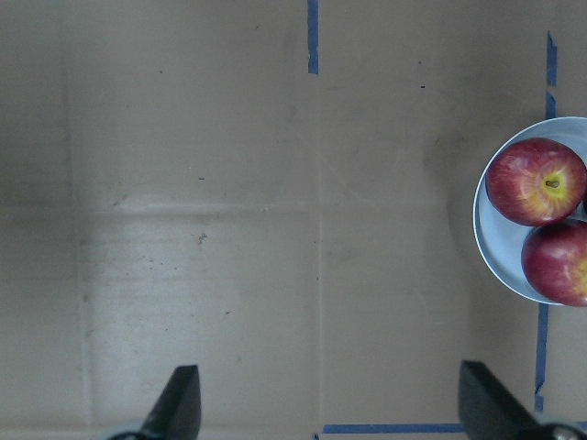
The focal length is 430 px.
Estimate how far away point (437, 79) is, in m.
0.422
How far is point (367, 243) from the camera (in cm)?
43.9
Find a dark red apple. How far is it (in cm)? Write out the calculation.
Position in the image: (537, 178)
Edge pixels: (504, 149), (569, 214)
Size in the image = sqrt((569 - 504)^2 + (214 - 149)^2) = 92 px
Real size: about 7.7 cm
Depth = focal length * real size / size in the image = 430 * 7.7 / 92 = 36.0 cm
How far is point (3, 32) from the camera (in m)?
0.422
